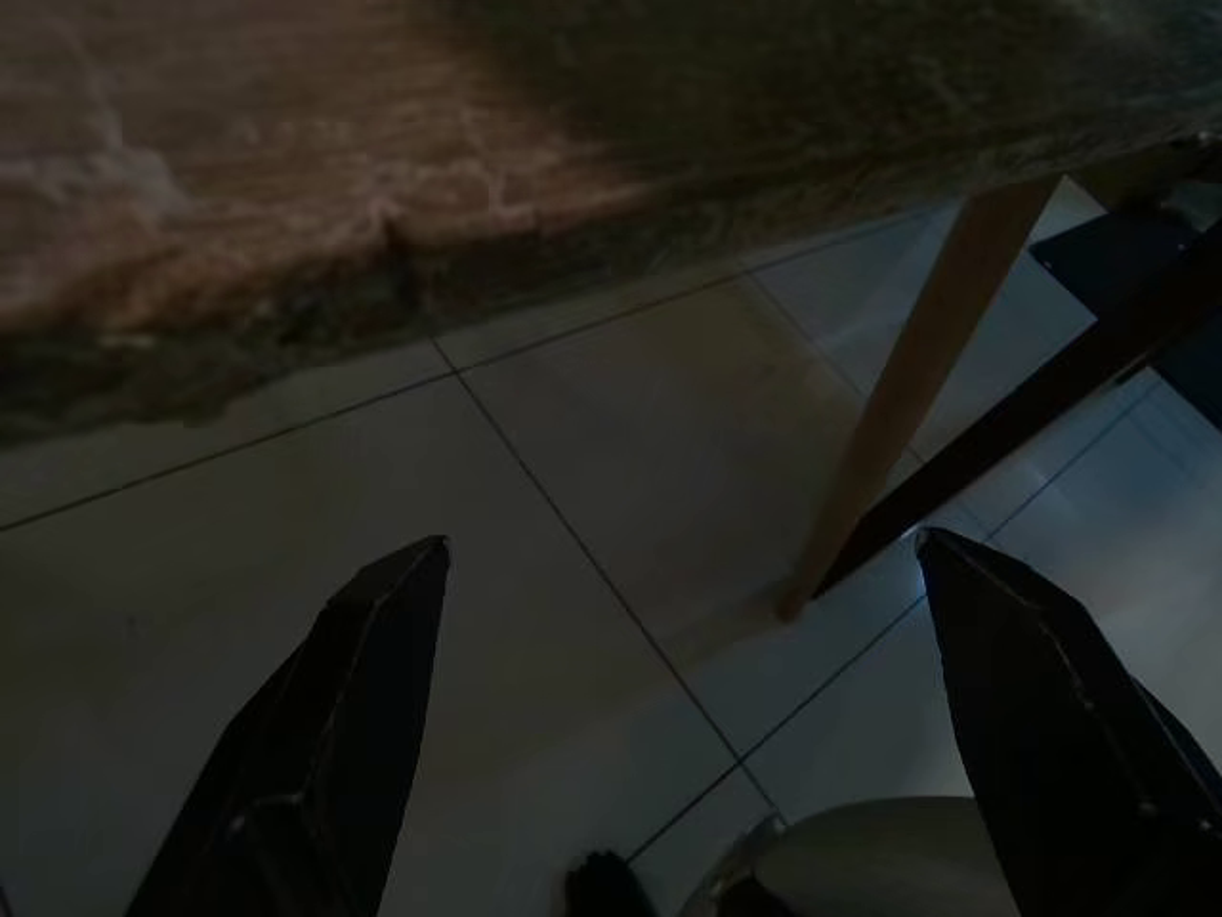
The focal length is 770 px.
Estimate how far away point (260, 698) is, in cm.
7.7
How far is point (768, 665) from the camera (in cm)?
93.3
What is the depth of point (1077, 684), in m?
0.075
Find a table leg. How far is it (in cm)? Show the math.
Position in the image: (881, 434)
Opposite edges: (881, 378), (930, 404)
Span in pixels = sqrt((930 - 881)^2 + (404 - 378)^2) = 55 px
True span ≈ 4.3 cm
Depth = focal length * true span / span in pixels = 770 * 4.3 / 55 = 60.2 cm
